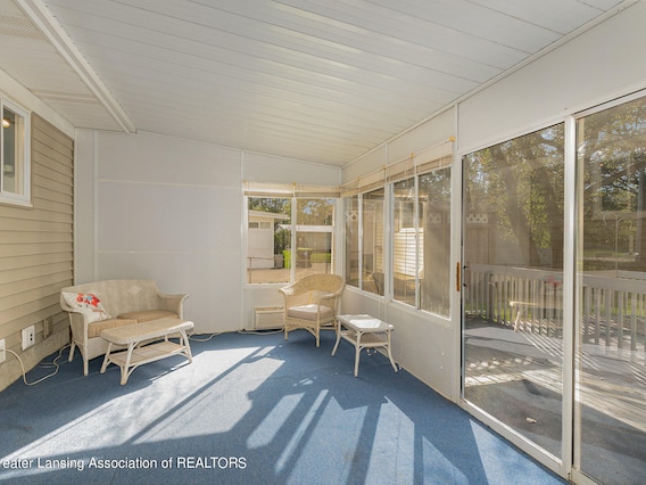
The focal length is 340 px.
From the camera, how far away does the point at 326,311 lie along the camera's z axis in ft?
14.7

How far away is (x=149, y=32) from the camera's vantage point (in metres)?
2.30

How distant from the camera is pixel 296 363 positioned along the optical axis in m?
3.74

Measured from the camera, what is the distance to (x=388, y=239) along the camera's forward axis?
4110 millimetres

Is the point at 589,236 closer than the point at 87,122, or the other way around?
the point at 589,236

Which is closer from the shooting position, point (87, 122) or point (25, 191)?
point (25, 191)

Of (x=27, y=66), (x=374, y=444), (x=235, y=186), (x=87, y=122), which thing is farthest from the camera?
(x=235, y=186)

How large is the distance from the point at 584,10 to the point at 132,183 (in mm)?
4828

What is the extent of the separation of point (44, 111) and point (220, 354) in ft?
10.8

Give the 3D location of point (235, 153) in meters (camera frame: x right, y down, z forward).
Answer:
(-1.30, -1.33, 5.03)

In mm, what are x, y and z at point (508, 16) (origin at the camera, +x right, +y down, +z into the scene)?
(1001, -1217, 1856)

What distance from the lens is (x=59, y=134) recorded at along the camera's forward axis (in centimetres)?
396

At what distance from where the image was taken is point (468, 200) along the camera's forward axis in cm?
290

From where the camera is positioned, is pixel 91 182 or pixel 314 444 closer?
pixel 314 444

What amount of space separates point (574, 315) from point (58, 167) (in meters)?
5.15

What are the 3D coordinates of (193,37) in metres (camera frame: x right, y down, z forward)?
(-0.88, -1.40, 2.29)

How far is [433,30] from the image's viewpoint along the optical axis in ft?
6.61

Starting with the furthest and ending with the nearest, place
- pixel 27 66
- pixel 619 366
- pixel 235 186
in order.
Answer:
1. pixel 235 186
2. pixel 27 66
3. pixel 619 366

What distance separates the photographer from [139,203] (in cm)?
458

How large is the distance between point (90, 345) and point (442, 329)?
11.5 ft

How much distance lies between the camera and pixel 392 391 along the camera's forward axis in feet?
10.2

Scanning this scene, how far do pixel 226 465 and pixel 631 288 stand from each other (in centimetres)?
249

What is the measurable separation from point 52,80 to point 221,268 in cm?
285
